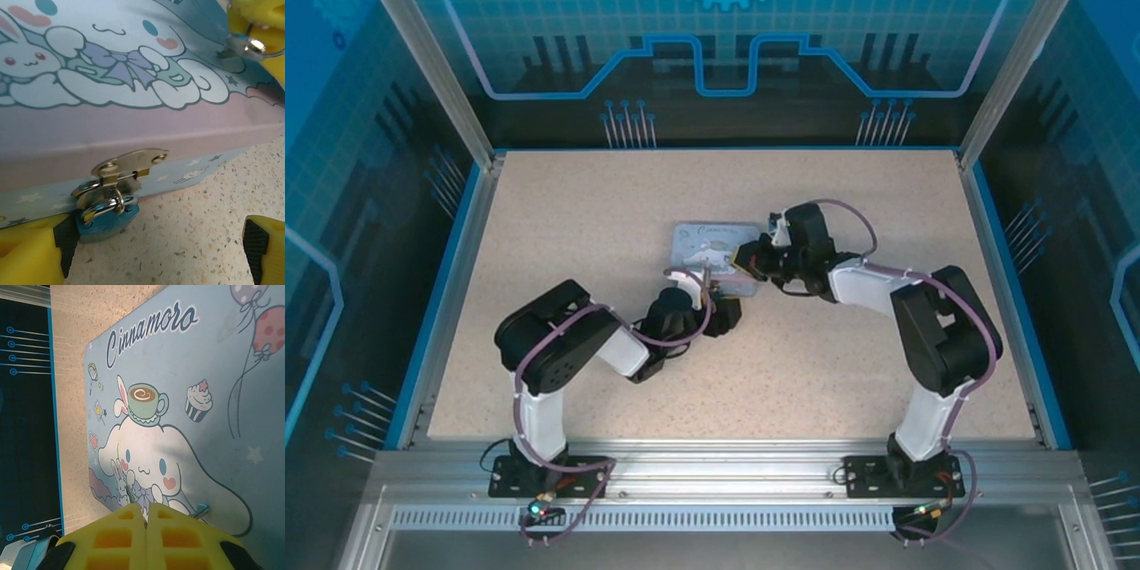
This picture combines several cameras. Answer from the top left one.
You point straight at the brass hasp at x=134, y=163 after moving 7 mm to the left and 37 mm up.
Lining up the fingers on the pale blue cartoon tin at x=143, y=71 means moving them 5 mm to the left and 60 mm up.
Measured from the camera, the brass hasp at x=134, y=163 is 68 mm away.
